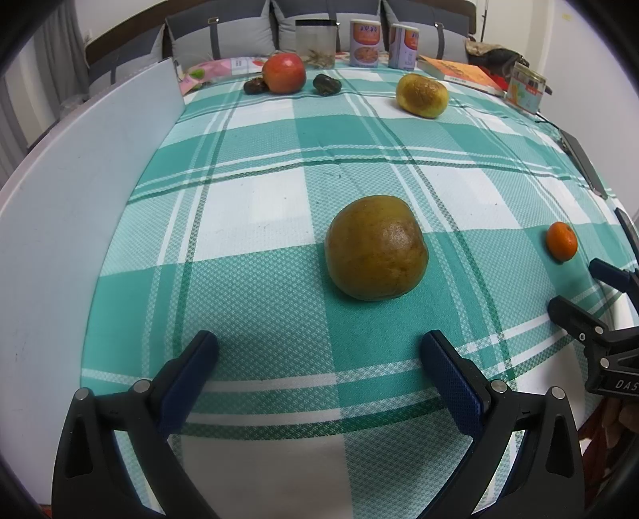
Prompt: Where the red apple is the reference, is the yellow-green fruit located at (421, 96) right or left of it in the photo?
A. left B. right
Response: B.

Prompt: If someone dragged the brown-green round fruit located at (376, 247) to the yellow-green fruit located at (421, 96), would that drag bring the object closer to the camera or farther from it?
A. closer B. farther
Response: B.

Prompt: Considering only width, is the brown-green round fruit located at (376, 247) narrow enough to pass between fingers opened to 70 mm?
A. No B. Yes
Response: B.

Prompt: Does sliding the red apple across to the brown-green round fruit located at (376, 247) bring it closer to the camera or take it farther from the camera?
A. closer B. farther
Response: A.

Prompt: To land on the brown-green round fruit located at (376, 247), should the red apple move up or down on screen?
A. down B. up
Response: A.

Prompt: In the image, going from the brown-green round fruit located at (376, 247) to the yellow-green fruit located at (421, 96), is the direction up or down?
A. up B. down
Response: A.

